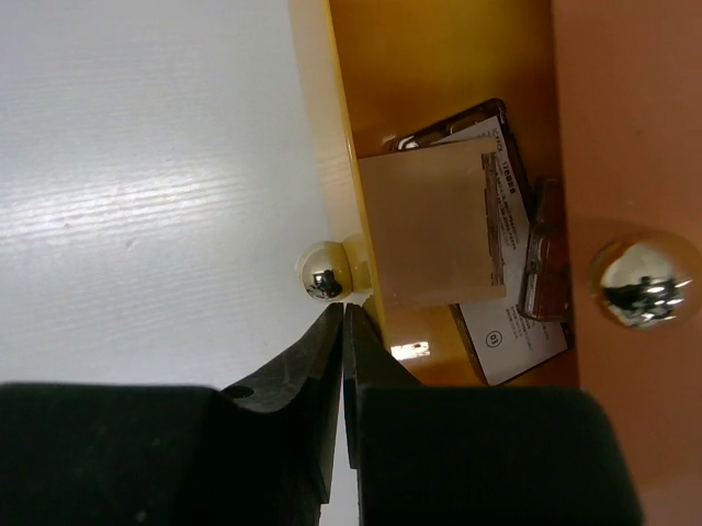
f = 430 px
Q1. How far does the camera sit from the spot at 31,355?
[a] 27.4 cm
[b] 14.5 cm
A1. [a] 27.4 cm

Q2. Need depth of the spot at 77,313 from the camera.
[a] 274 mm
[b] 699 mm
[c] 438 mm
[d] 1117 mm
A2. [a] 274 mm

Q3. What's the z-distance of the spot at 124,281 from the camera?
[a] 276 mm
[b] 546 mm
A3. [a] 276 mm

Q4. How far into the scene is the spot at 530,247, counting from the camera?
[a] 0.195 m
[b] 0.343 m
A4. [a] 0.195 m

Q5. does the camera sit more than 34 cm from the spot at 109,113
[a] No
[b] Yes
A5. [a] No

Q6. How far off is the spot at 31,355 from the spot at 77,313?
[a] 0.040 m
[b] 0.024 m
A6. [a] 0.040 m

